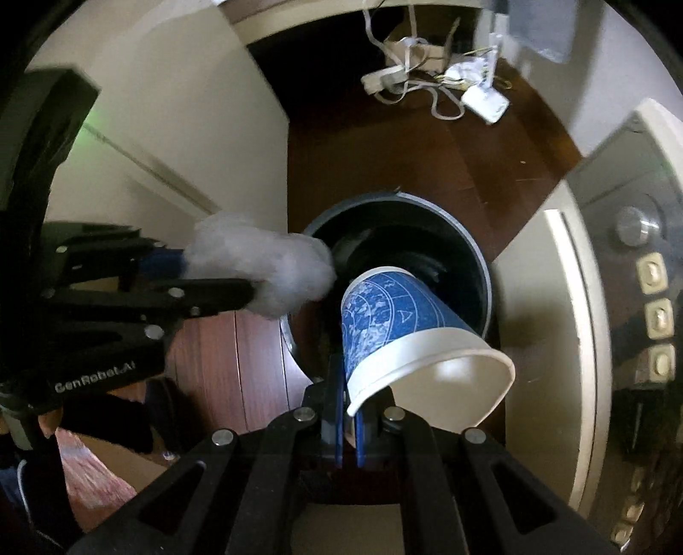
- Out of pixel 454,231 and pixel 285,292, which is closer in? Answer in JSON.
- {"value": "pixel 285,292"}
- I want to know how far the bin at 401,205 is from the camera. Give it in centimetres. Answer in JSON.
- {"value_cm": 28.4}
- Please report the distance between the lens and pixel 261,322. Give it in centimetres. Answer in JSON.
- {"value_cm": 54.7}
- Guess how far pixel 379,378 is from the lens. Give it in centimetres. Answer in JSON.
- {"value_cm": 8.3}
